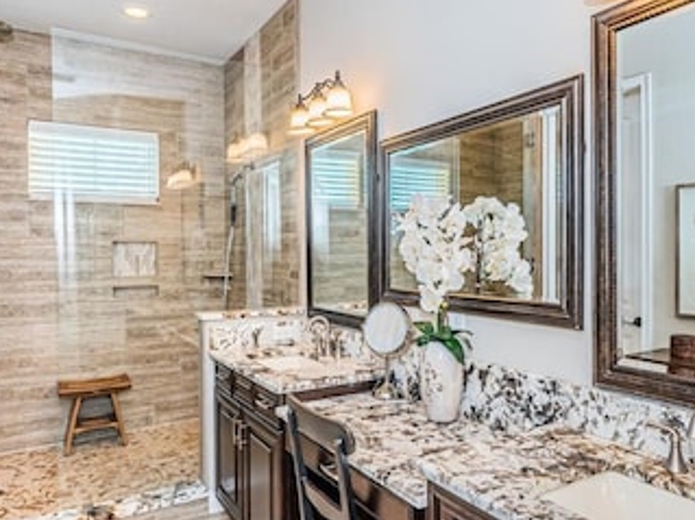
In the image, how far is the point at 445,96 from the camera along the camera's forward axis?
2.22 meters

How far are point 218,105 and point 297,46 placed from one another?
4.25 feet

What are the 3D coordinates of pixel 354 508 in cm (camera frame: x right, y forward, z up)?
(2, 158, -72)

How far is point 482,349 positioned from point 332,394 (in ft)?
2.31

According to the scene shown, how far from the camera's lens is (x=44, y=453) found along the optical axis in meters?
3.94

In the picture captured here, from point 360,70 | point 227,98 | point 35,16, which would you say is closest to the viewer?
point 360,70

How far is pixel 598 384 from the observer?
1565mm

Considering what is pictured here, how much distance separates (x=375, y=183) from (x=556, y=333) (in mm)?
1197

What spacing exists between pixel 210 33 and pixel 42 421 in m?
3.03

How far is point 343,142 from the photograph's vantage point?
9.53 feet

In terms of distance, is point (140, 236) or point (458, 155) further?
point (140, 236)

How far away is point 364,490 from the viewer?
1.63 metres

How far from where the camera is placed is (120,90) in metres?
4.11

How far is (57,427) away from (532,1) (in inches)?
160

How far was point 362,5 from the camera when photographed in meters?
2.78

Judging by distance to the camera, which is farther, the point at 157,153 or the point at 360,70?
the point at 157,153

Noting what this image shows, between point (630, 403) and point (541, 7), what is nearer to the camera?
point (630, 403)

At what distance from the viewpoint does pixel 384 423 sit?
6.29ft

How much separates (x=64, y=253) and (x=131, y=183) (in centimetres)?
70

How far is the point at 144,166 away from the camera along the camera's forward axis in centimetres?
416

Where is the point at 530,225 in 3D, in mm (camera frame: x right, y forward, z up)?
(598, 1817, 110)

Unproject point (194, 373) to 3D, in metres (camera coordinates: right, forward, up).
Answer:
(-1.12, 4.08, -0.84)

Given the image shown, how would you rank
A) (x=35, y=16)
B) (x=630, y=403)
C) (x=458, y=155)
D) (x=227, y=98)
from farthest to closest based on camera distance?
(x=227, y=98)
(x=35, y=16)
(x=458, y=155)
(x=630, y=403)
